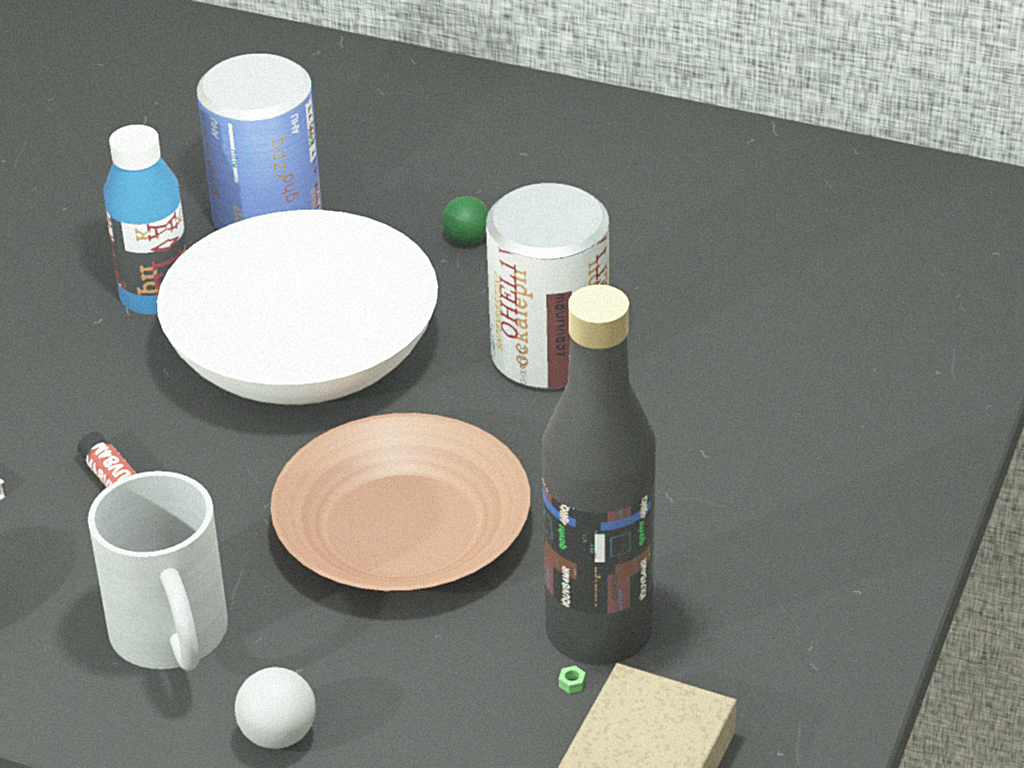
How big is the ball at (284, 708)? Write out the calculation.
Real size ≈ 4.2 cm
Opposite edges: (235, 708), (315, 708)
Apparent size = 315 - 235 = 80 px
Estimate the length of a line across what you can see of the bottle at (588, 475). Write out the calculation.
Real size ≈ 5.9 cm
Opposite edges: (542, 475), (654, 475)
Apparent size = 654 - 542 = 112 px
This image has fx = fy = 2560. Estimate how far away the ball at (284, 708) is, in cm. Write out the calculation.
Distance = focal length * real size / apparent size = 2560 * 4.2 / 80 = 134.4 cm
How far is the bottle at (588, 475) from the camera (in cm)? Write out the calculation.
Distance = focal length * real size / apparent size = 2560 * 5.9 / 112 = 134.9 cm
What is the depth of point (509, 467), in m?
1.508
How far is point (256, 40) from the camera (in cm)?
190.5
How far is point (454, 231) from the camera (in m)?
1.690
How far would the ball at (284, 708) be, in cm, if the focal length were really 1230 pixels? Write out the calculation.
Distance = focal length * real size / apparent size = 1230 * 4.2 / 80 = 64.6 cm
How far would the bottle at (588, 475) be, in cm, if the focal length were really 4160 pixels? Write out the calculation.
Distance = focal length * real size / apparent size = 4160 * 5.9 / 112 = 219.1 cm
